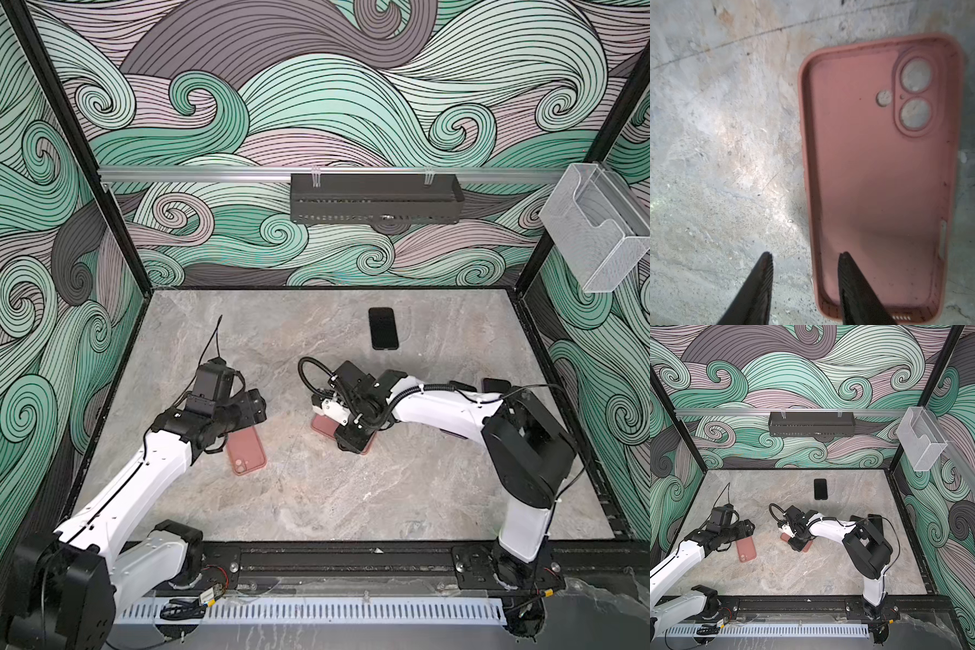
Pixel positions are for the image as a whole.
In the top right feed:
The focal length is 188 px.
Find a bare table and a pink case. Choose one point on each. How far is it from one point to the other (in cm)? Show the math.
Bare table: pixel (660, 164), depth: about 12.3 cm
Pink case: pixel (879, 179), depth: about 10.7 cm
Offset across the image: about 13.7 cm
Depth offset = 12.3 - 10.7 = 1.6 cm
Straight-line distance = sqrt(offset across the image^2 + depth offset^2) = sqrt(13.7^2 + 1.6^2) = 13.8 cm
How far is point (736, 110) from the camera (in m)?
0.11
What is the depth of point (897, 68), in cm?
9.5
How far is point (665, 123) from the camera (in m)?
0.12
